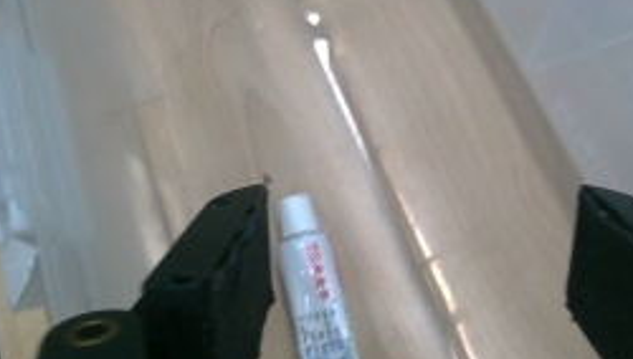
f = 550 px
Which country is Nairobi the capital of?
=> Nairobi is the capital of Kenya.
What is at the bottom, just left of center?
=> It is a small white tube with red lettering and a white cap.
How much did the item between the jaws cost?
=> Can't tell from the photo.
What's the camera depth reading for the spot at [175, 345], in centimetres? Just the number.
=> 7.2
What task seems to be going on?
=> The gripper seems to be reaching in to pick up a small tube.
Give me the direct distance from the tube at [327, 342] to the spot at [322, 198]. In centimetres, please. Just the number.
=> 6.3
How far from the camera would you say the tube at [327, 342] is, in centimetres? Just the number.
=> 20.6
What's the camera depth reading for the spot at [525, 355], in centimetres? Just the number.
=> 20.9
